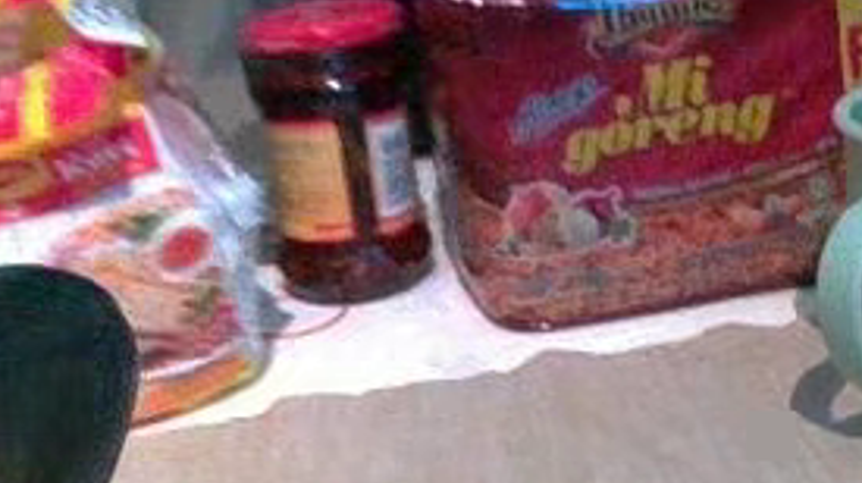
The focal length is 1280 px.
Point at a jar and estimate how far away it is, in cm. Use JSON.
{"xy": [321, 61], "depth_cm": 46.7}
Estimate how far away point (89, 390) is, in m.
0.093
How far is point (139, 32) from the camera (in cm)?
42.4
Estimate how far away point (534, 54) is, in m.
0.417
